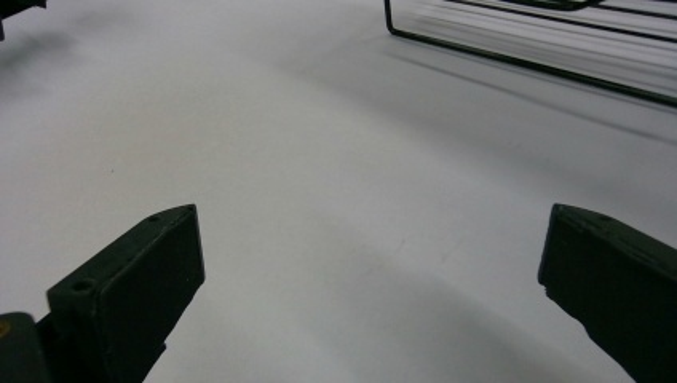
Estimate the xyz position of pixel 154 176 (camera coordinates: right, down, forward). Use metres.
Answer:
(-0.113, -0.009, 0.212)

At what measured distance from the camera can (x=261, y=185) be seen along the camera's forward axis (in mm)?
191

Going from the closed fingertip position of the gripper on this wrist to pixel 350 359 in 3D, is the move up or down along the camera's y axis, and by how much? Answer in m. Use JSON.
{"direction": "down", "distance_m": 0.056}

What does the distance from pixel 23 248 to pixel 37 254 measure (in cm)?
1.3

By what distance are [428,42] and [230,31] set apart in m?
0.182

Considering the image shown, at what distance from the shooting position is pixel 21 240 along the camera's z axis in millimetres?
199

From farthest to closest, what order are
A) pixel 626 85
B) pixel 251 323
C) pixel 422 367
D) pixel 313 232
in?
pixel 626 85 > pixel 313 232 > pixel 251 323 > pixel 422 367

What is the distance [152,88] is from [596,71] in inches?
12.17

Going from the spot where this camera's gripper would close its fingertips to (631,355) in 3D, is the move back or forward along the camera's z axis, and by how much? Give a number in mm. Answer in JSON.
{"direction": "back", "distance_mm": 44}

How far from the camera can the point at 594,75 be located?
198 mm

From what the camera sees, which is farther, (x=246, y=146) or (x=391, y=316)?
(x=246, y=146)

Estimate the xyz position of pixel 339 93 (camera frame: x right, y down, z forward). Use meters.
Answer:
(0.001, -0.065, 0.230)

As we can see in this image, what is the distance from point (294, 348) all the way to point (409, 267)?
57 millimetres

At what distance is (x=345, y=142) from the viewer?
0.655 feet

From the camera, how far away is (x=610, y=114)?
0.178 m

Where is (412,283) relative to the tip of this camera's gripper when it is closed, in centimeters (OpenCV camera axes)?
(2.2, 3.1, 3.0)

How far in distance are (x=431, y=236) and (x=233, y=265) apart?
0.302 ft

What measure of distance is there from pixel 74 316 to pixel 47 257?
0.175m

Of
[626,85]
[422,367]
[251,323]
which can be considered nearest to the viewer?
[422,367]

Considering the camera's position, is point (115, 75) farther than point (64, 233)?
Yes

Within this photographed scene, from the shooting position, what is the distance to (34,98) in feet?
1.001

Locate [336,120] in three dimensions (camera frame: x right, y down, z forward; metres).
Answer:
(-0.001, -0.043, 0.214)

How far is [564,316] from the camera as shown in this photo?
0.408 ft

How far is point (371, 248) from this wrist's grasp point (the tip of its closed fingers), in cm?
4.8

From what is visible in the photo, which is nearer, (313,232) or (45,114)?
(313,232)

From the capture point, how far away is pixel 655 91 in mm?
182

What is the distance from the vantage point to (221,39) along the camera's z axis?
0.309 meters
